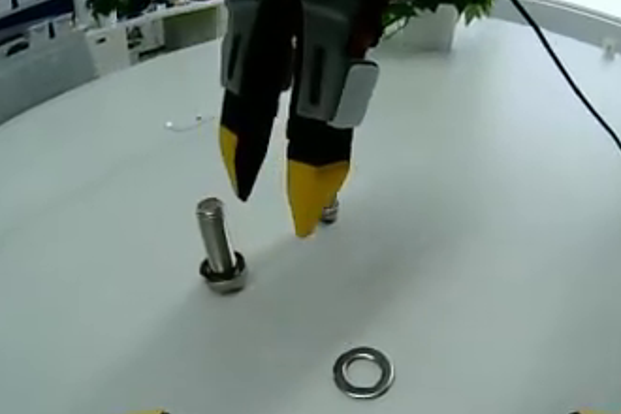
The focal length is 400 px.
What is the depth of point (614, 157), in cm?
50.2
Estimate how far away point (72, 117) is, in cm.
59.2
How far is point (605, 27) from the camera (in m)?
1.928
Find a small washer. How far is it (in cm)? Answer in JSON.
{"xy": [367, 354], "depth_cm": 23.8}
